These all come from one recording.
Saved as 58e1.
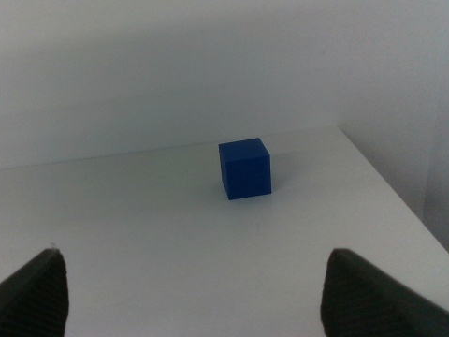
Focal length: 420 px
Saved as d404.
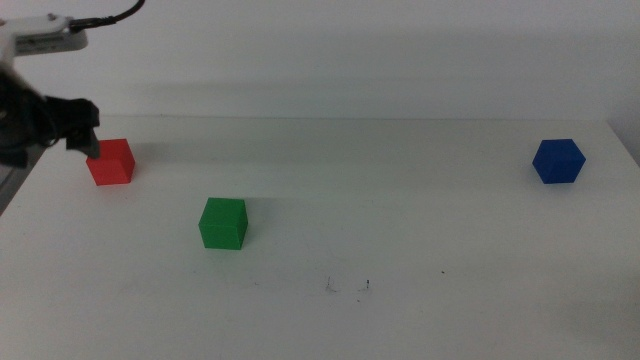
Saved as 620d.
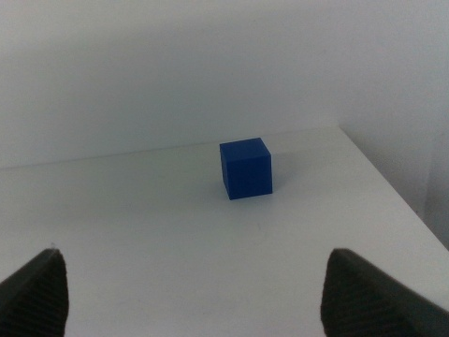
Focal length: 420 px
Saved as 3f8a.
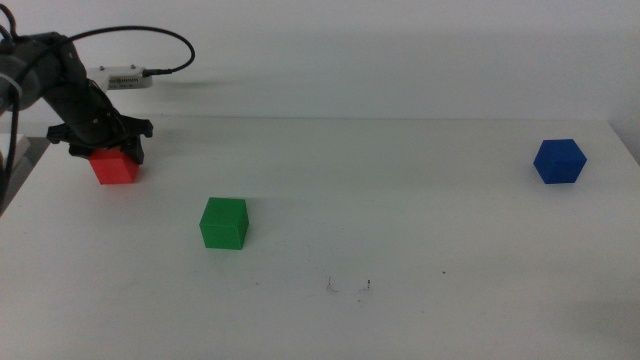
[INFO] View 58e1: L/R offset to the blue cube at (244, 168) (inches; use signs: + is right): 2.8
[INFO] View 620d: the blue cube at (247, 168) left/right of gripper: right
